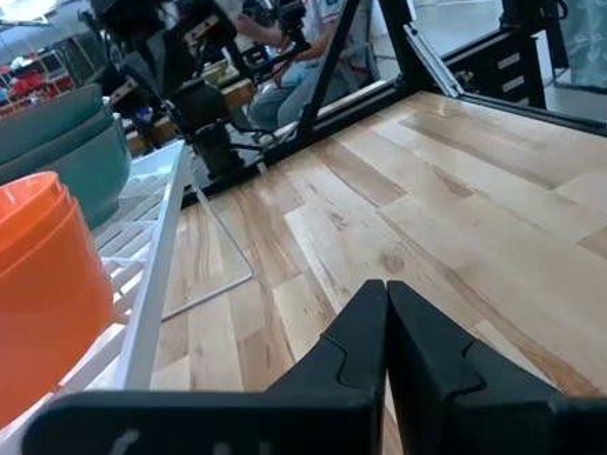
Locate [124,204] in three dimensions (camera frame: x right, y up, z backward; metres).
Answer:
(-0.135, 0.017, -0.357)

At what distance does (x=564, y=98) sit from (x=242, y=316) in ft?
9.897

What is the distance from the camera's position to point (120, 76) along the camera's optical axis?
55.7 cm

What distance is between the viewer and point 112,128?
31.3cm

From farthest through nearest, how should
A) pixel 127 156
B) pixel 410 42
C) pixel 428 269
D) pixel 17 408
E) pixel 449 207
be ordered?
pixel 410 42 > pixel 449 207 > pixel 428 269 > pixel 127 156 > pixel 17 408

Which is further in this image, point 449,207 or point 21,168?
point 449,207

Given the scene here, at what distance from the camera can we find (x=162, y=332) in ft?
1.549

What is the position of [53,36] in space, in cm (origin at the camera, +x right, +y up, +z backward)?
(-205.6, 158.4, -391.0)

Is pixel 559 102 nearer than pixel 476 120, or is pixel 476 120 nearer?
pixel 476 120

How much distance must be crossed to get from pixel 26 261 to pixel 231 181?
1.965 feet

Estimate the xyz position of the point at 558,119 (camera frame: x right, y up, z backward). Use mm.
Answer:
(293, 125, -483)

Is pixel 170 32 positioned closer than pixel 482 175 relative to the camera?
No

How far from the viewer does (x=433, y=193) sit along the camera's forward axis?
468mm

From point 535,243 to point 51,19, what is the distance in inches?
177.43

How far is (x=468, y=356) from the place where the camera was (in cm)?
6.6

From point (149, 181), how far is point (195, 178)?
14.64 inches

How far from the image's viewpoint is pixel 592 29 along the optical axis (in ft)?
8.663

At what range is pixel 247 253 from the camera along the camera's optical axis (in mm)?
540

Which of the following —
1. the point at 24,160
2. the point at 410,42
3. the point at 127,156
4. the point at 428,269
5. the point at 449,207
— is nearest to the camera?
the point at 24,160

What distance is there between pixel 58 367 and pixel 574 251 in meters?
0.325

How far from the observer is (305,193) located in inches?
24.05

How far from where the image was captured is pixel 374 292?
9.7 cm

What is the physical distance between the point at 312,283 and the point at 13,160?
253 millimetres
